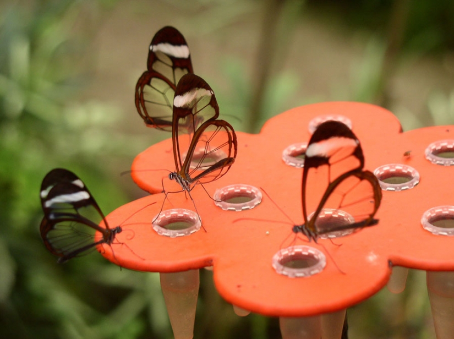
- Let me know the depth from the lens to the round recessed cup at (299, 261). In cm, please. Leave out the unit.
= 23.2
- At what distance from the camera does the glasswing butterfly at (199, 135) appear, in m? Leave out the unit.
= 0.251
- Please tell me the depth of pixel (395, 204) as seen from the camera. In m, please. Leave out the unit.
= 0.244
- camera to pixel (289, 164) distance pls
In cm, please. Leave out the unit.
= 27.0
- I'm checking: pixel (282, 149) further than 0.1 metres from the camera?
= yes
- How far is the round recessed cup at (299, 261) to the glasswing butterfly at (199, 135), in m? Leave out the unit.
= 0.045
